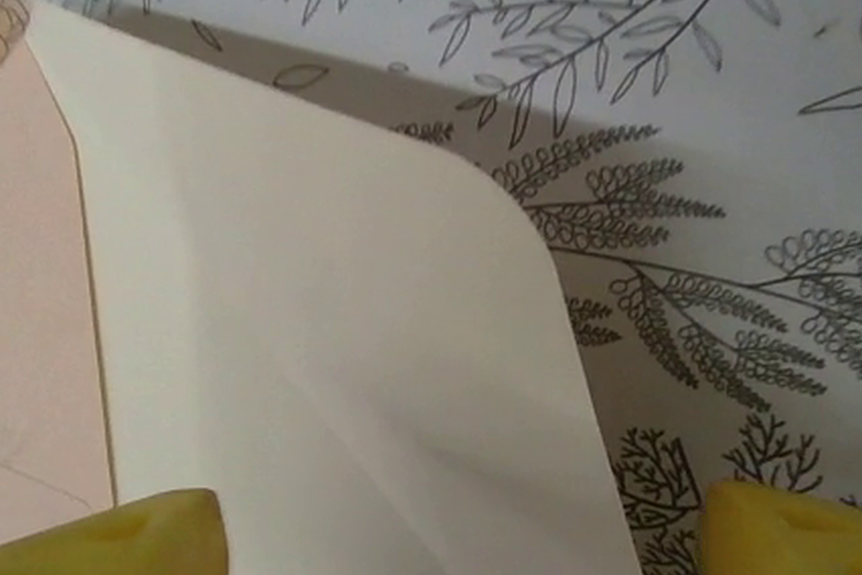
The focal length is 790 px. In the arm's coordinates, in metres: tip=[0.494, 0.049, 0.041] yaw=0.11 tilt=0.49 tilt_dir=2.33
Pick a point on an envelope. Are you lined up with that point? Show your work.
Envelope: at (166, 274)
Where the gripper would land: (502, 468)
Error right in the image: about -0.058 m
Error up in the image: about 0.025 m
Image right, in the arm's axes = (cos(yaw), sin(yaw)) = (cos(0.11), sin(0.11)) = (0.994, 0.110)
Image up, in the arm's axes = (-sin(yaw), cos(yaw)) = (-0.110, 0.994)
Move = error right * image right + error up * image up = -0.058 * (0.994, 0.110) + 0.025 * (-0.110, 0.994) = (-0.060, 0.018) m
Goal = tip + move = (0.494, 0.049) + (-0.060, 0.018) = (0.434, 0.067) m
Length of the move = sqrt((-0.060)^2 + 0.018^2) = 0.063 m
Lined up (within 0.02 m)? 0.063 >= 0.02, so no
